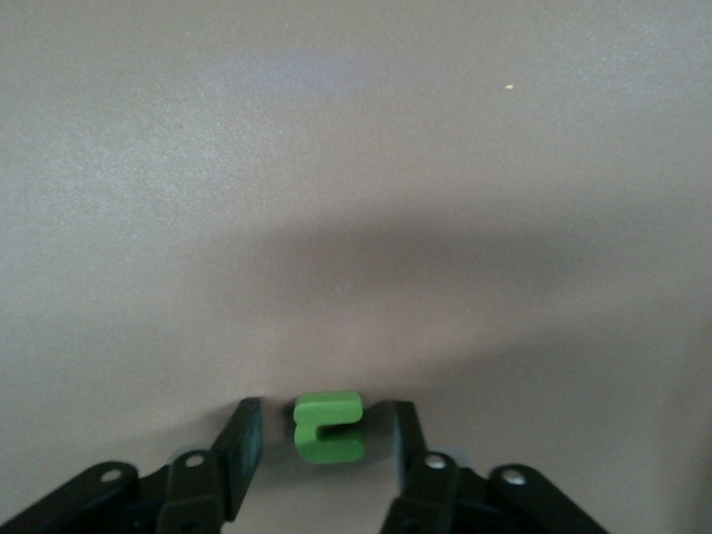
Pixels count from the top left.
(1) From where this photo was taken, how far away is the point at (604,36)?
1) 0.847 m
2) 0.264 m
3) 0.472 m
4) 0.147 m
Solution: 4) 0.147 m
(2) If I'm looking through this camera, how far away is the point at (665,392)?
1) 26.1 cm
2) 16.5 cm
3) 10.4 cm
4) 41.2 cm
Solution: 2) 16.5 cm
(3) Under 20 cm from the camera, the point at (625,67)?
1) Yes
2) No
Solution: 1) Yes
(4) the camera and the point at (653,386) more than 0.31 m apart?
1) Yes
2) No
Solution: 2) No
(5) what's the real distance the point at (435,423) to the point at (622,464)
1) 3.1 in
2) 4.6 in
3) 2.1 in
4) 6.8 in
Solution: 1) 3.1 in
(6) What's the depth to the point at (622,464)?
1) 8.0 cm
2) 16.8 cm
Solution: 2) 16.8 cm
